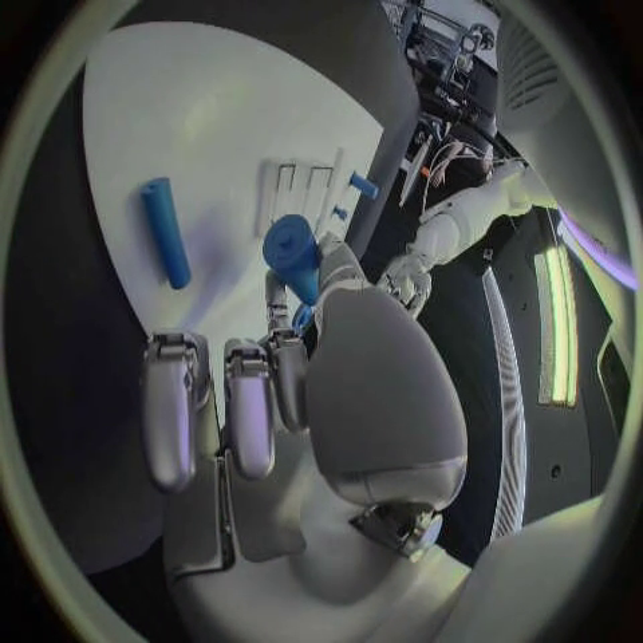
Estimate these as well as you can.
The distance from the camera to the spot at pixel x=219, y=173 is 8.8 cm.
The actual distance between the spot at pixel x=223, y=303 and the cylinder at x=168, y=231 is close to 9.2 cm.
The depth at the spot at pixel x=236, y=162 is 9.4 cm.
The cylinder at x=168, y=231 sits 6.5 cm from the camera.
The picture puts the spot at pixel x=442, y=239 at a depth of 36.4 cm.
